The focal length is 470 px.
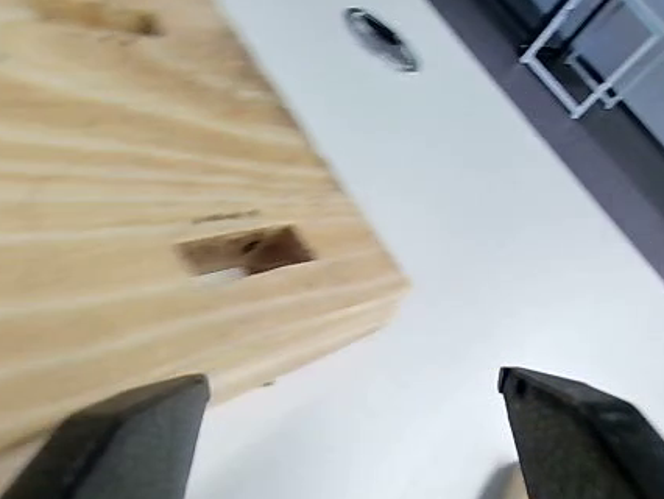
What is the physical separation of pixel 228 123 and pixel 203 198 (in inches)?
1.61

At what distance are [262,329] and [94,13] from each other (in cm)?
12.5

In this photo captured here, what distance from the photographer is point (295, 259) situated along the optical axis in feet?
0.530

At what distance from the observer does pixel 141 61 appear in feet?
0.566

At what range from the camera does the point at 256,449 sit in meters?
0.133

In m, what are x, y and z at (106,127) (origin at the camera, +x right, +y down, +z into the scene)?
(-0.063, -0.033, 0.147)

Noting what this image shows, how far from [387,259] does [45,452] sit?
131mm

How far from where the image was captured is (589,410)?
0.211 feet

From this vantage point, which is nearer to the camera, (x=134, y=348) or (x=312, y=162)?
(x=134, y=348)

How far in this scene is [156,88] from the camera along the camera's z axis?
0.554 ft

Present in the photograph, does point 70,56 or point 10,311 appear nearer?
point 10,311

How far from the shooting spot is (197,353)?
0.376 ft

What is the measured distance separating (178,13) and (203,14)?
0.012 meters

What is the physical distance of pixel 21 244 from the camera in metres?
0.111

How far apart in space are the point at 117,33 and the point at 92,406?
0.142 m

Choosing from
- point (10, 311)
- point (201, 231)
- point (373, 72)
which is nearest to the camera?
point (10, 311)

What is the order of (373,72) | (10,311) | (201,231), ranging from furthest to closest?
(373,72), (201,231), (10,311)

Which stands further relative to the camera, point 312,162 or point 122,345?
point 312,162

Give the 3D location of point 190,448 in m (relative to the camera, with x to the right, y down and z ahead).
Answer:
(-0.027, 0.038, 0.088)

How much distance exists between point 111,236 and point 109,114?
1.76 inches

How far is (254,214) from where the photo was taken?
156 mm

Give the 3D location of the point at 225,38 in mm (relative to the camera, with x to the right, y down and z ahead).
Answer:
(-42, -83, 210)

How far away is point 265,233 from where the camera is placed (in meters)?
0.157
